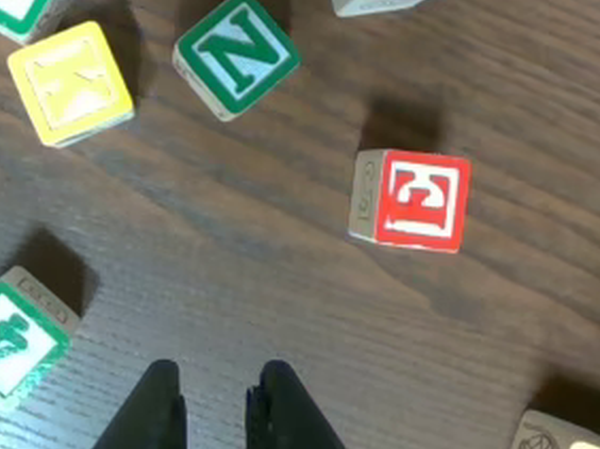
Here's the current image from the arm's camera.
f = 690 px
How wide is the yellow cube at pixel (64, 69), for grasping purposes, in centimeters?
2.9 cm.
What's the distance to the yellow cube at pixel (64, 69) from the camera position, in centimeters?
20.9 cm.
